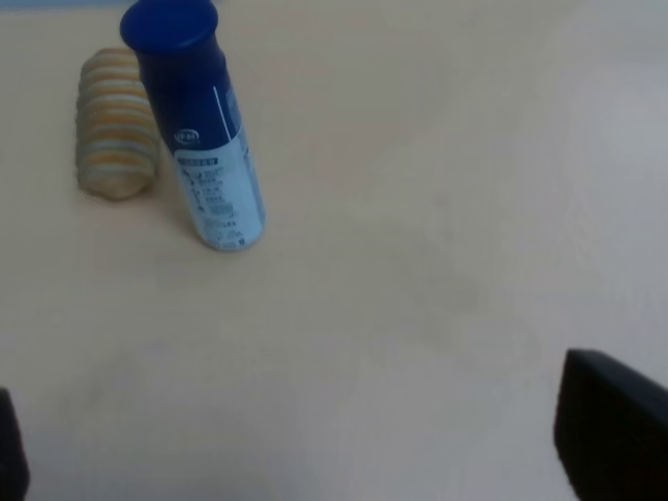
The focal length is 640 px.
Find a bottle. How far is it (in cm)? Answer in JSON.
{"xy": [170, 33], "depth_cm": 31.3}
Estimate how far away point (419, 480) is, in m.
0.361
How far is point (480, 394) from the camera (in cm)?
38.9
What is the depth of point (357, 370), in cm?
39.9
